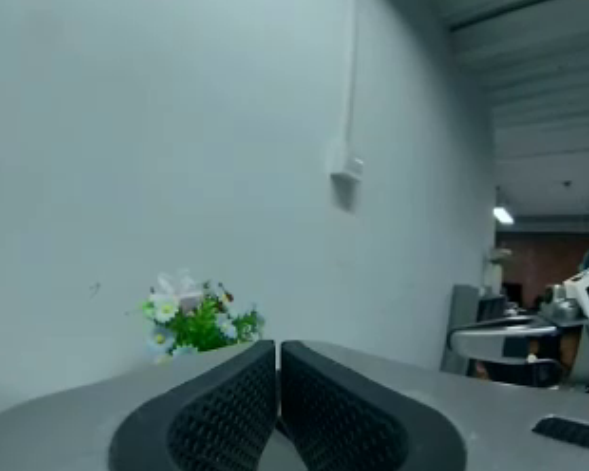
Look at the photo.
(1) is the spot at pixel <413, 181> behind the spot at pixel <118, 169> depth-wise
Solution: Yes
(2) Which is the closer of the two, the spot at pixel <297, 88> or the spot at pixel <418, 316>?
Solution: spot at pixel <297, 88>
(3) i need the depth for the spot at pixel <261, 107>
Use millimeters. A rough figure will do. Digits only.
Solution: 574
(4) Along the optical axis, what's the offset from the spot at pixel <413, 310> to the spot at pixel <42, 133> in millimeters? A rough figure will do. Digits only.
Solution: -770
